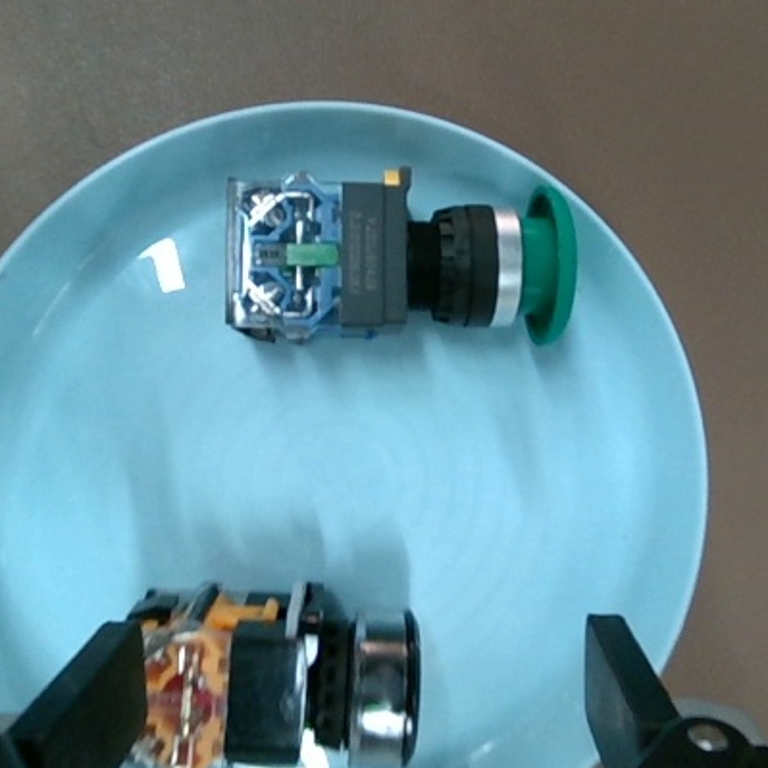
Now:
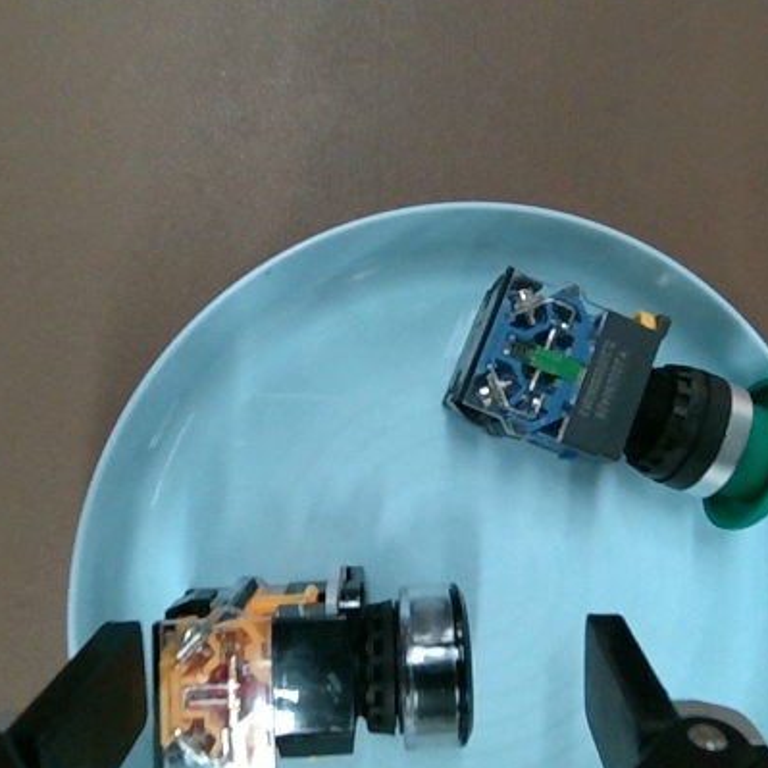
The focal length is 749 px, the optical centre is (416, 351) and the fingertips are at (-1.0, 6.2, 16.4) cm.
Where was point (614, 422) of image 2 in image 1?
[387, 288]
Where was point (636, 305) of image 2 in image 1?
[382, 165]
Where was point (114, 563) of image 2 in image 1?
out of view
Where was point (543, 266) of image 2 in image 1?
[282, 162]
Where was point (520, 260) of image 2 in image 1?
[258, 166]
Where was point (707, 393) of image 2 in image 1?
[469, 225]
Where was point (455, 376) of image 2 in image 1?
[226, 303]
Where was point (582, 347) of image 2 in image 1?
[331, 228]
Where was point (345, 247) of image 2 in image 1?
[78, 220]
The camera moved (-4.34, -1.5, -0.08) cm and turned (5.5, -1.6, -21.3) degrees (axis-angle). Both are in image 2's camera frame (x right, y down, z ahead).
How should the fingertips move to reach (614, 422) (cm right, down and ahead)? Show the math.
In image 1: (387, 288)
Lens distortion: small
Corrected for the turn = (387, 288) rotated by (-5.5, 1.6, 21.3) degrees = (419, 356)
Parallax in x = 419 - 614 = -195 px
Pixels from centre = 419 - 416 = 3 px
Depth = (focal length * move right - pixels from centre * move ahead) / parallax = (749 * (-4.34) - 3 * (-0.08)) / (-195) = (-3250.66 - (-0.24)) / (-195) = -3250.42 / (-195) = 16.7 cm
Right of the camera = (x - centre x) * depth / focal length = (614 - 416) * 16.7 / 749 = 4.4 cm
Down from the camera = (y - centre y) * depth / focal length = (422 - 351) * 16.7 / 749 = 1.6 cm
Offset = (right, down, depth) - fingertips = (4.4, 1.6, 16.7) - (-1.0, 6.2, 16.4) = (5.4, -4.6, 0.3) cm
Between the fingers? no
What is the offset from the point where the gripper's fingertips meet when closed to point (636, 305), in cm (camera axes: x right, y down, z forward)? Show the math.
In image 1: (382, 165)
Lens distortion: small
Corrected for the turn = (382, 165) rotated by (-5.5, 1.6, 21.3) degrees = (458, 242)
Parallax in x = 458 - 636 = -178 px
Pixels from centre = 458 - 416 = 42 px
Depth = (focal length * move right - pixels from centre * move ahead) / parallax = (749 * (-4.34) - 42 * (-0.08)) / (-178) = (-3250.66 - (-3.36)) / (-178) = -3247.3 / (-178) = 18.2 cm
Right of the camera = (x - centre x) * depth / focal length = (636 - 416) * 18.2 / 749 = 5.3 cm
Down from the camera = (y - centre y) * depth / focal length = (305 - 351) * 18.2 / 749 = -1.1 cm
Offset = (right, down, depth) - fingertips = (5.3, -1.1, 18.2) - (-1.0, 6.2, 16.4) = (6.3, -7.3, 1.8) cm
Between the fingers? no
